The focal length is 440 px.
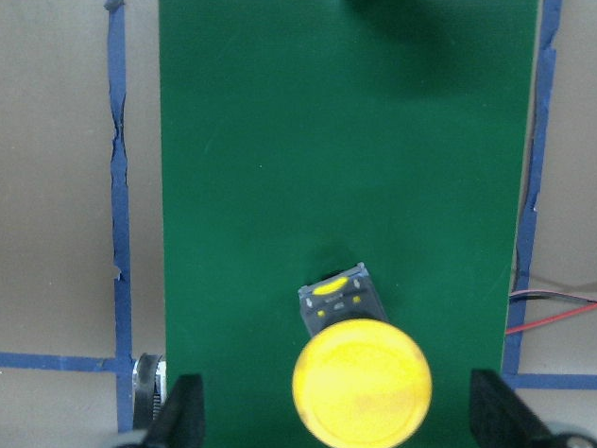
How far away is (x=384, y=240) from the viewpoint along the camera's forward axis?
0.601 feet

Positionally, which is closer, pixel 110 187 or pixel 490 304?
pixel 490 304

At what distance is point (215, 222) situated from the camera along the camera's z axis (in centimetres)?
18.3

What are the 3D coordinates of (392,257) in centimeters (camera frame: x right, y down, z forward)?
(4.0, 1.4, 18.4)

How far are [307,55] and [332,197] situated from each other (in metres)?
0.057

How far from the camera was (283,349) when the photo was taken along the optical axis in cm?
19.1

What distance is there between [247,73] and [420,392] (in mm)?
133

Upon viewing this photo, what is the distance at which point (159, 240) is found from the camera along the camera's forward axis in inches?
10.24

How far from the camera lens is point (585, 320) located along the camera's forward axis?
0.258m

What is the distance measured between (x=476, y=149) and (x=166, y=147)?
126mm

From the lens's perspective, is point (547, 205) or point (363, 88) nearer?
point (363, 88)

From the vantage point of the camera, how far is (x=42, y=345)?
0.273m

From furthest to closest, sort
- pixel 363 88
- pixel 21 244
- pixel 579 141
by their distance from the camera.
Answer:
1. pixel 21 244
2. pixel 579 141
3. pixel 363 88

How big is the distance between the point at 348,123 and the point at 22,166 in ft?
0.650

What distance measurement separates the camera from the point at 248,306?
0.620 feet

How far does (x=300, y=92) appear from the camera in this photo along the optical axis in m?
0.175

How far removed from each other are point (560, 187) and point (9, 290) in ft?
1.090

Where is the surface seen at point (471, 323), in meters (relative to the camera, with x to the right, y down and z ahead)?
(0.074, 0.043, 0.187)

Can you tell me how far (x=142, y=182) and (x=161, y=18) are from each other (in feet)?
0.355

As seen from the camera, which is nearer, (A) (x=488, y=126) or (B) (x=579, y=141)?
(A) (x=488, y=126)

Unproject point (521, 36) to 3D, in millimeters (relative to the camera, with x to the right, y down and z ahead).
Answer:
(88, -74, 169)

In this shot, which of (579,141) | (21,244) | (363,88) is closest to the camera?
(363,88)

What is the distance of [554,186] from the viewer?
247 millimetres
